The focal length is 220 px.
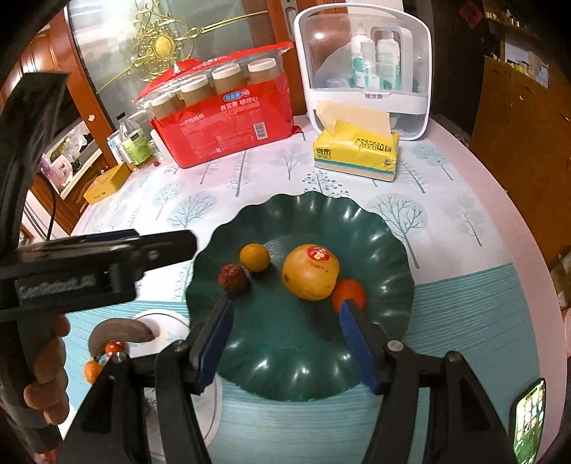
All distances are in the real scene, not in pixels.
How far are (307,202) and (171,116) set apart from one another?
32.0 centimetres

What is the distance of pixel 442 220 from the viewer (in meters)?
0.246

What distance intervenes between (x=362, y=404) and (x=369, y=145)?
32.4cm

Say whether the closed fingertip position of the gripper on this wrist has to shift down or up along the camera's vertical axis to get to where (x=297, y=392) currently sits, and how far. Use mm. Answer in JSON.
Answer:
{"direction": "down", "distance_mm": 85}

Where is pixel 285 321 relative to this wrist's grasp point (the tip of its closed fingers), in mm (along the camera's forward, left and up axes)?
(78, 2, -38)

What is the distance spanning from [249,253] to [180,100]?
34.8cm

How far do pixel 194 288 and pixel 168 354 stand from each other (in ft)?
0.549

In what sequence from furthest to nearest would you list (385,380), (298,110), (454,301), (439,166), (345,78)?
1. (298,110)
2. (345,78)
3. (439,166)
4. (454,301)
5. (385,380)

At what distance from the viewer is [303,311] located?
0.688 feet

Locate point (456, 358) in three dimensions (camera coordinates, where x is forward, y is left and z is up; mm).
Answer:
(60, -70, -46)

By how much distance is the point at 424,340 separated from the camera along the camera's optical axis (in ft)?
0.558

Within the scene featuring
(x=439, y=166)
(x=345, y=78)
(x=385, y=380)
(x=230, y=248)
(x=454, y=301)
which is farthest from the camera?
(x=345, y=78)

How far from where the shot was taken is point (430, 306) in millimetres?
188

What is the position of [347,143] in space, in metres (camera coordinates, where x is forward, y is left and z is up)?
(0.293, -0.091, 0.154)

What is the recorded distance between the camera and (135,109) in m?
0.421

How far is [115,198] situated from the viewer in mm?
473

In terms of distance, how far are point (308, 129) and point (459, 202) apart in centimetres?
35.6

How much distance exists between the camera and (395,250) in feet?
0.678

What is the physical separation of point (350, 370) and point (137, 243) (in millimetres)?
176

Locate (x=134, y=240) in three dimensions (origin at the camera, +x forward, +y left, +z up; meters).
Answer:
(0.085, 0.072, 0.002)

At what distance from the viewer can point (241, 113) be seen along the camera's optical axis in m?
0.360

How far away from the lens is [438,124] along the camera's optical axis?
414 mm

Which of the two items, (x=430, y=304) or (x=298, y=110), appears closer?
(x=430, y=304)

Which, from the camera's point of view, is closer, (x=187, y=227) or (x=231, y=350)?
(x=231, y=350)

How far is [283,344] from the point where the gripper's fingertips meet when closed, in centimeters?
8.7

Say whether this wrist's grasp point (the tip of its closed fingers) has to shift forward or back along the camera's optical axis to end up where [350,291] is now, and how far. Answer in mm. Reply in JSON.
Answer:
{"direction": "forward", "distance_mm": 58}

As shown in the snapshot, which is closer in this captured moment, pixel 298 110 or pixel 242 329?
pixel 242 329
